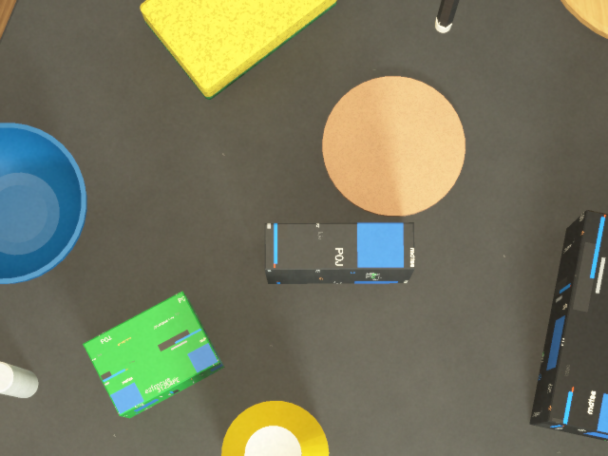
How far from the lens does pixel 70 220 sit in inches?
35.88

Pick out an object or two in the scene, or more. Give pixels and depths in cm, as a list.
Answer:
- coaster (393,146): 92.8 cm
- box (338,253): 85.1 cm

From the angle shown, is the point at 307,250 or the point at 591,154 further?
the point at 591,154

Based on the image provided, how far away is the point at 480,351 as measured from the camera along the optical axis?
0.91m

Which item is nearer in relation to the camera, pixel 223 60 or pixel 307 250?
pixel 307 250

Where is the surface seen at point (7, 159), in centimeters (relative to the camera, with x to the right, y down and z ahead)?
(-18.9, -4.4, 92.0)

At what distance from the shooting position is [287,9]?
91.5cm

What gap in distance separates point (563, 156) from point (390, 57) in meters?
0.13

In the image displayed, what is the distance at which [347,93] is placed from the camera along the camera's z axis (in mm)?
934

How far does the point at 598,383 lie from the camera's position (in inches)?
32.90

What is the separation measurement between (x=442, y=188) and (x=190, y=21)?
0.629ft

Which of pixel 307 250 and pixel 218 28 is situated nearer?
pixel 307 250

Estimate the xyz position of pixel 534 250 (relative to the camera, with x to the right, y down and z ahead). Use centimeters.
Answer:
(14.7, 1.4, 92.1)

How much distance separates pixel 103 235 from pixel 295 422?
8.10 inches

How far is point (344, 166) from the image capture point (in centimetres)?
92.6

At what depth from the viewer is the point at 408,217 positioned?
0.93m

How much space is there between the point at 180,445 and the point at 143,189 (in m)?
0.16

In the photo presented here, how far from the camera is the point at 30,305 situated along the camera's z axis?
918 mm
